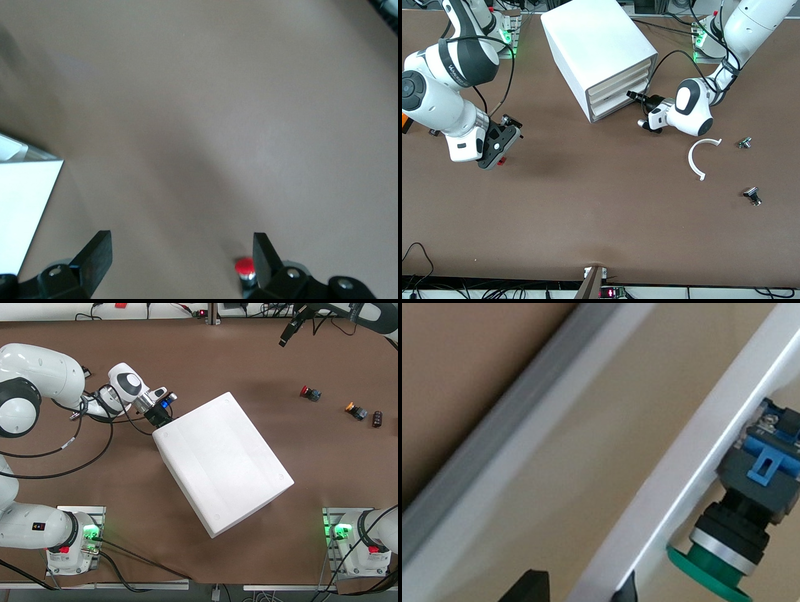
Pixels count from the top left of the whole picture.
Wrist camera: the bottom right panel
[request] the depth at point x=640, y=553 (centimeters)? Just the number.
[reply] 14.2
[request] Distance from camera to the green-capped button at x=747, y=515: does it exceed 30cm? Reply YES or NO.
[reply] NO
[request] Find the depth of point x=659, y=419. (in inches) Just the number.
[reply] 9.8
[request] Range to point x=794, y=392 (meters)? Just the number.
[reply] 0.214
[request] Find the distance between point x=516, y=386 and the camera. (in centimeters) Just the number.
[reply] 18.8
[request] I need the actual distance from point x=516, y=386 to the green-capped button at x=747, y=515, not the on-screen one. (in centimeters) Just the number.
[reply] 10.0
